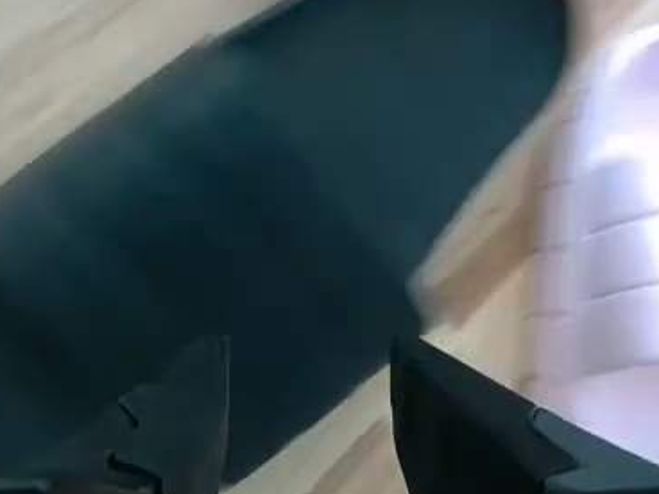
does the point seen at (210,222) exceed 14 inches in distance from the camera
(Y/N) N
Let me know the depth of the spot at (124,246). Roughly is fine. Around 6 inches.
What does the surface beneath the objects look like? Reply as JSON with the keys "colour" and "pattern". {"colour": "light tan", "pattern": "wood grain"}
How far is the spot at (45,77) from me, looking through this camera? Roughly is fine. Close to 6 inches.
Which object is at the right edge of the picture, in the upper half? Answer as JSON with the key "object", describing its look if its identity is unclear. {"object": "a pale pinkish-lilac item with ridges across it"}
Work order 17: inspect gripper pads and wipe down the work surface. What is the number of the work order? Number 17
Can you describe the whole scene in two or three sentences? A close, blurry view looks down on a pale wood-grain surface with a large dark blue-green shape lying diagonally across it. A pale pinkish-lilac object with ridges sits at the right edge. Two dark gripper fingers reach in from the bottom.
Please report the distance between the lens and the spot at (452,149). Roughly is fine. 9 inches from the camera.
